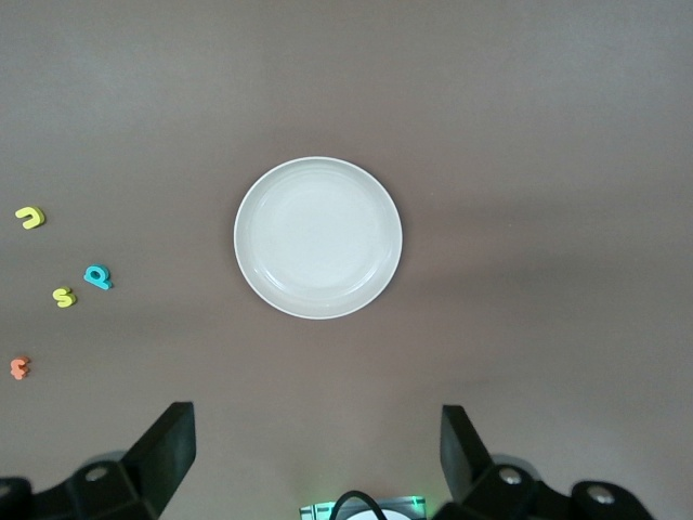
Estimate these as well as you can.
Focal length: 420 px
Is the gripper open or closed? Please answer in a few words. It is open
what depth is the beige plate at [319, 239] at
Tell me briefly. About 20.3 inches.
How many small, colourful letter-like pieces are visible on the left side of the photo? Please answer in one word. Four
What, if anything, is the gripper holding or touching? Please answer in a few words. Nothing
